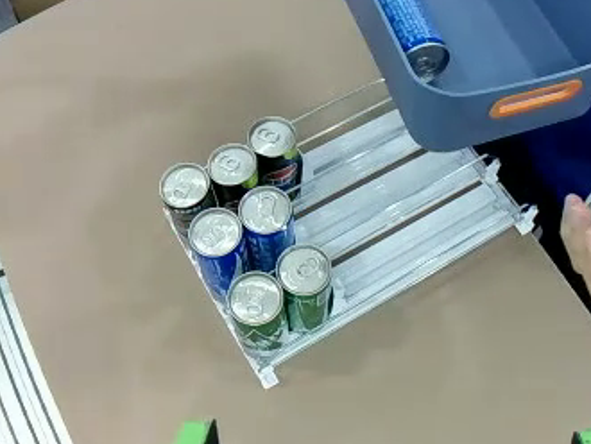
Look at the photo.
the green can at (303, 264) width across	1.7 inches.
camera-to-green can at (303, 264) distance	23.3 inches.
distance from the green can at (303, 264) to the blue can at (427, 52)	8.7 inches.
